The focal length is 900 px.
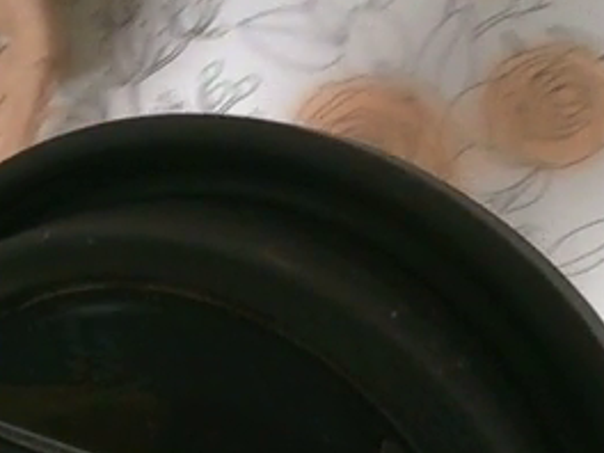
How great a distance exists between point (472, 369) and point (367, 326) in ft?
0.034

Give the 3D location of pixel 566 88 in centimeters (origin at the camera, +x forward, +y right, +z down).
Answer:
(19.5, 5.6, -3.0)

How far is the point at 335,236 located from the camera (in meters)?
0.082

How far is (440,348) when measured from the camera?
75 millimetres

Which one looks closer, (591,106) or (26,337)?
(26,337)

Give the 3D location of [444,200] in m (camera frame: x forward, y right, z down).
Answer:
(0.083, 0.013, -0.003)

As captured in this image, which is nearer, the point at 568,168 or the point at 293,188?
the point at 293,188

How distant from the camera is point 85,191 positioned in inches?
3.37

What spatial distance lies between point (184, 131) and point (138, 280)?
17mm

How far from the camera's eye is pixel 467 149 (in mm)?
201

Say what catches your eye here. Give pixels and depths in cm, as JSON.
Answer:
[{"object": "takeout coffee", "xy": [232, 440], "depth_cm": 7.7}]

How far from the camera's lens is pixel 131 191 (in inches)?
3.36

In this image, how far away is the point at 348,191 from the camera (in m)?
0.084

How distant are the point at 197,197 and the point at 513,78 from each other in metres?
0.130

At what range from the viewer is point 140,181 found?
8.6 centimetres

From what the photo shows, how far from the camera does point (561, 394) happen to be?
0.265ft

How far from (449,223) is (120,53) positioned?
15.8cm
